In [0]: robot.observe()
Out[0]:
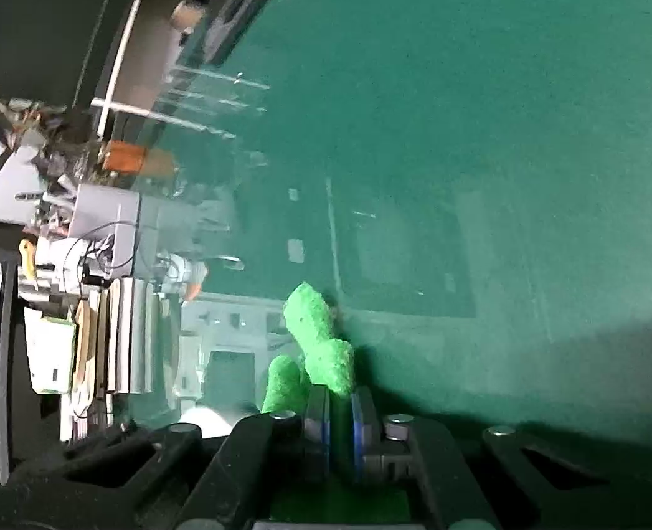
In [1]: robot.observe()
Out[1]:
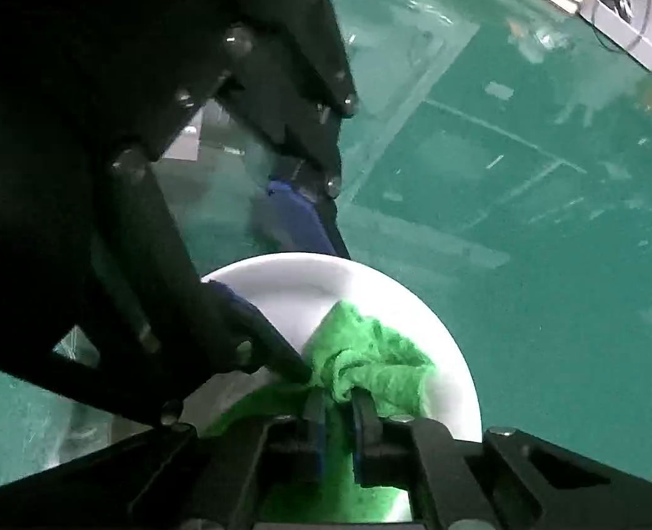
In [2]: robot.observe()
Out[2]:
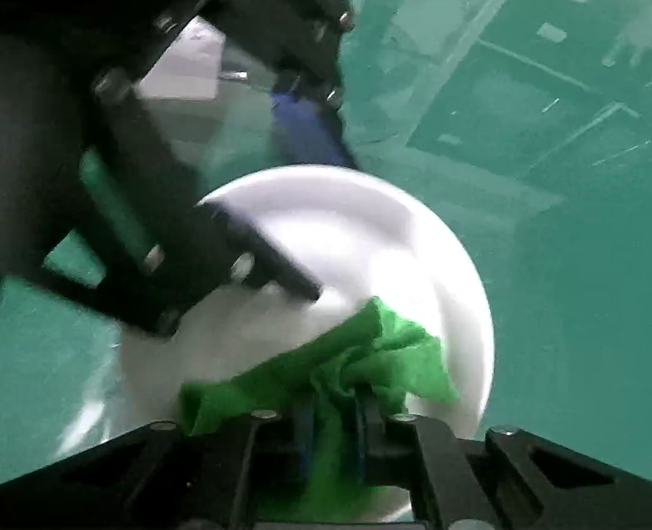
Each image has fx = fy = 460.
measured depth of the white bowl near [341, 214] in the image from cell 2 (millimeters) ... 156
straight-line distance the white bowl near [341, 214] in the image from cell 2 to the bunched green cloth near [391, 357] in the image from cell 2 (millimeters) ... 51
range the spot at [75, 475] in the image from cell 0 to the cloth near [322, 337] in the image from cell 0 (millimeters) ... 112
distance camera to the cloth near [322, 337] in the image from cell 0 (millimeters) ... 168
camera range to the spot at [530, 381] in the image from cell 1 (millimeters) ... 206
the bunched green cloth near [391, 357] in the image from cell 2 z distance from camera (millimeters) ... 141
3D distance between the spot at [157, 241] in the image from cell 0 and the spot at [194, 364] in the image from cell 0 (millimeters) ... 191
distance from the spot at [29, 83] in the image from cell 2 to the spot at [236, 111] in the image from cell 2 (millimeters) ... 135
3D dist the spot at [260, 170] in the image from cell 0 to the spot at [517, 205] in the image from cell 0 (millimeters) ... 179
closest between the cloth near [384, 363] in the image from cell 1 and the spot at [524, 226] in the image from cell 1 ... cloth near [384, 363] in the image from cell 1
